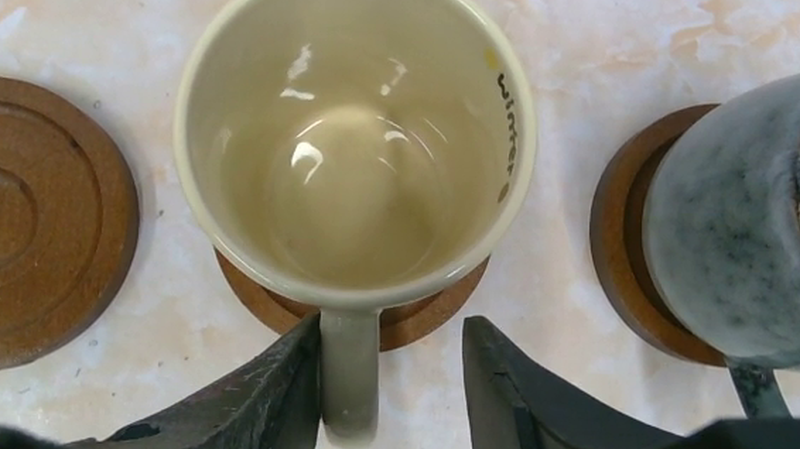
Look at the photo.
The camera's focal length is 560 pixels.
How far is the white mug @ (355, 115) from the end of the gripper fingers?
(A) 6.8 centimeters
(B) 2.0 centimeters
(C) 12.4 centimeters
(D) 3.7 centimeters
A
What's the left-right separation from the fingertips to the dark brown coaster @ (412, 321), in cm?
Right: 0.5 centimeters
